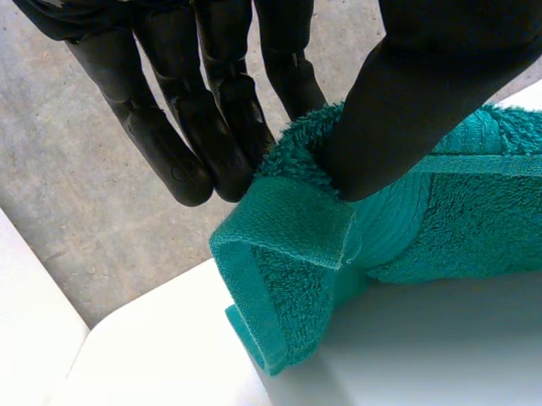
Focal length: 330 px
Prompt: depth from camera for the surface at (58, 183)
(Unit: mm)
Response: Maybe 529 millimeters.

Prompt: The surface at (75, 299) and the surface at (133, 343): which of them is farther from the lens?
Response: The surface at (75, 299) sits farther back.

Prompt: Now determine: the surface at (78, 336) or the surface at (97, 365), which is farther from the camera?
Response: The surface at (78, 336) is farther.

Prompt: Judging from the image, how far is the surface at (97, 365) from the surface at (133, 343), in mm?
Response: Close to 49 millimeters.

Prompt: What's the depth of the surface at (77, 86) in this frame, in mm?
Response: It's roughly 511 millimeters from the lens.

